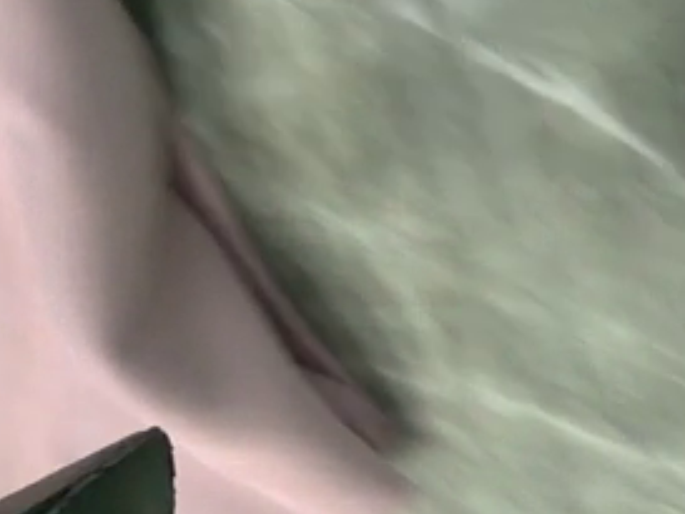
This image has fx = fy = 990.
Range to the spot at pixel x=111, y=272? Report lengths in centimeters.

18.4 centimeters

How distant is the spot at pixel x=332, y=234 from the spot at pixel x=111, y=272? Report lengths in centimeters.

4.1 centimeters

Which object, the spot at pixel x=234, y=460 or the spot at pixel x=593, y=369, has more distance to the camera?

the spot at pixel x=234, y=460

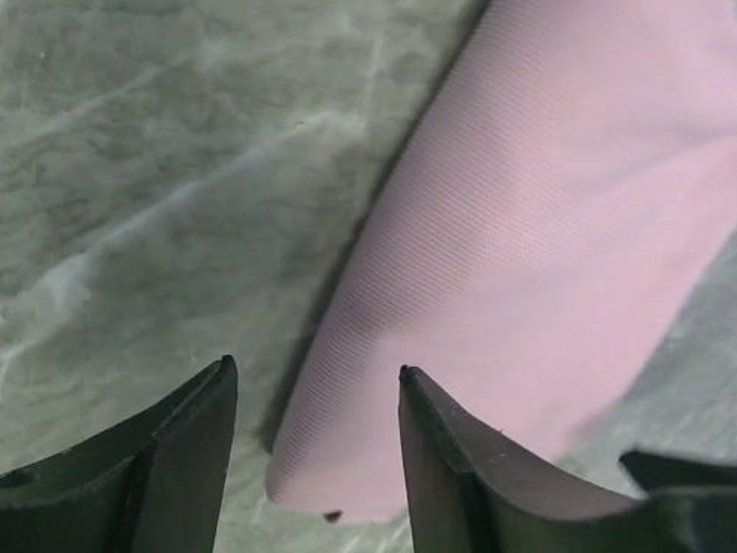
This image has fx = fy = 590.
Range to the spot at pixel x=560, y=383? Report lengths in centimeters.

25.6 centimeters

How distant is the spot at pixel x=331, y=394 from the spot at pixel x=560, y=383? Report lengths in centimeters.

12.3 centimeters

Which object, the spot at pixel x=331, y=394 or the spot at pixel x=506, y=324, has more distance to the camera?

the spot at pixel x=506, y=324

